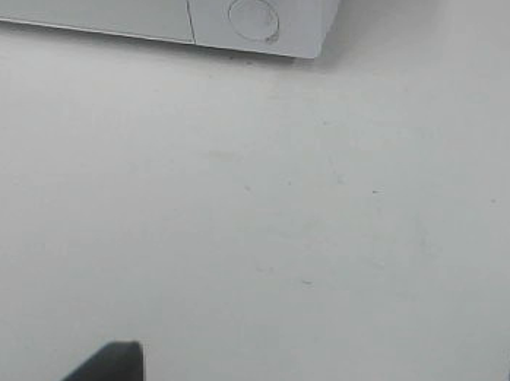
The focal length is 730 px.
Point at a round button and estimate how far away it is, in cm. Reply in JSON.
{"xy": [253, 16], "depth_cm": 50.0}
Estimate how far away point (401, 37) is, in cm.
56.2
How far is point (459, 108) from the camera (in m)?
0.510
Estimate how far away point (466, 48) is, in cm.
55.2
